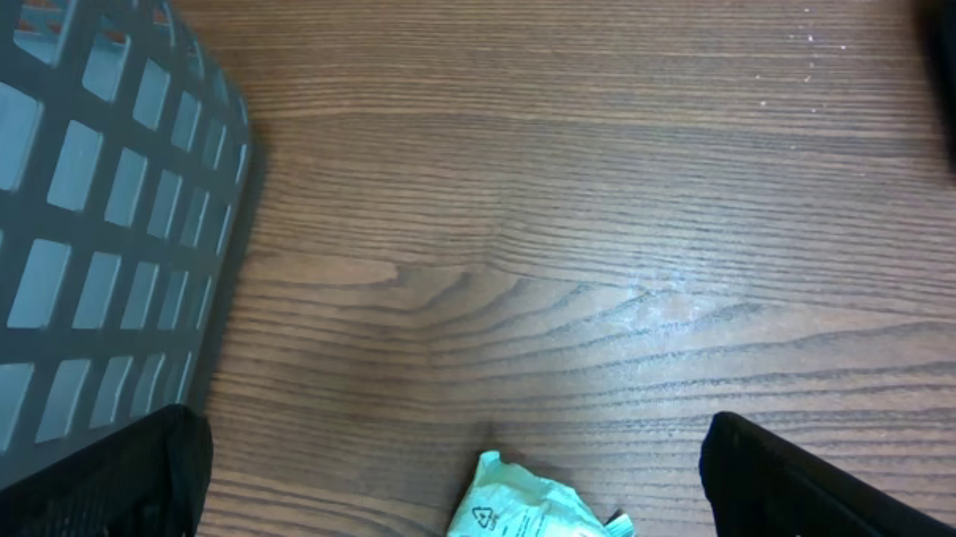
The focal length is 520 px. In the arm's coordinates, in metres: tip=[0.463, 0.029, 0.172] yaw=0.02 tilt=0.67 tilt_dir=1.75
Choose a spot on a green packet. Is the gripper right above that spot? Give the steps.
Green packet: at (519, 504)
Spot straight below the gripper: (489, 386)
Error right in the picture: about 0.014 m
Error up in the picture: about -0.051 m
Picture right, in the arm's axes = (cos(yaw), sin(yaw)) = (cos(0.02), sin(0.02)) = (1.000, 0.020)
Picture up, in the arm's axes = (-sin(yaw), cos(yaw)) = (-0.020, 1.000)
Move = error right * picture right + error up * picture up = 0.014 * (1.000, 0.020) + (-0.051) * (-0.020, 1.000) = (0.015, -0.051) m
Target = tip + move = (0.463, 0.029) + (0.015, -0.051) = (0.478, -0.022) m
Distance to move = sqrt(0.015^2 + (-0.051)^2) = 0.053 m
Lined up (within 0.02 m)? 0.053 >= 0.02, so no
